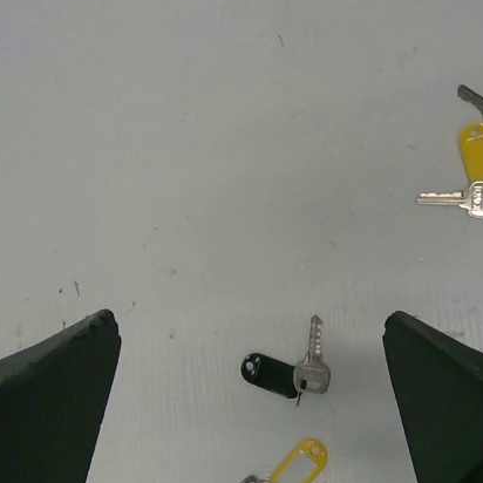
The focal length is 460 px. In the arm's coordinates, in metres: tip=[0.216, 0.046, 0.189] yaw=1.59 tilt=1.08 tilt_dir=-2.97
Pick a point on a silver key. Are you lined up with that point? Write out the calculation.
Silver key: at (480, 198)
Where the gripper would land if lowered vertically: (326, 333)
Offset right in the picture: about 0.105 m
Offset up in the picture: about 0.088 m
Picture right, in the arm's axes = (cos(yaw), sin(yaw)) = (cos(1.59), sin(1.59)) = (-0.019, 1.000)
Picture up, in the arm's axes = (-sin(yaw), cos(yaw)) = (-1.000, -0.019)
Move = offset right * picture right + offset up * picture up = 0.105 * (-0.019, 1.000) + 0.088 * (-1.000, -0.019) = (-0.090, 0.103) m
Target = tip + move = (0.216, 0.046) + (-0.090, 0.103) = (0.126, 0.149) m
Distance to move = sqrt((-0.090)^2 + 0.103^2) = 0.137 m
Lined up (within 0.02 m)? 0.137 >= 0.02, so no
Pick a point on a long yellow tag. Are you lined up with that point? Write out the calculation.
Long yellow tag: at (480, 150)
Where the gripper would land if lowered vertically: (326, 333)
Offset right in the picture: about 0.106 m
Offset up in the picture: about 0.120 m
Picture right, in the arm's axes = (cos(yaw), sin(yaw)) = (cos(1.59), sin(1.59)) = (-0.019, 1.000)
Picture up, in the arm's axes = (-sin(yaw), cos(yaw)) = (-1.000, -0.019)
Move = offset right * picture right + offset up * picture up = 0.106 * (-0.019, 1.000) + 0.120 * (-1.000, -0.019) = (-0.122, 0.104) m
Target = tip + move = (0.216, 0.046) + (-0.122, 0.104) = (0.094, 0.150) m
Distance to move = sqrt((-0.122)^2 + 0.104^2) = 0.160 m
Lined up (within 0.02 m)? 0.160 >= 0.02, so no
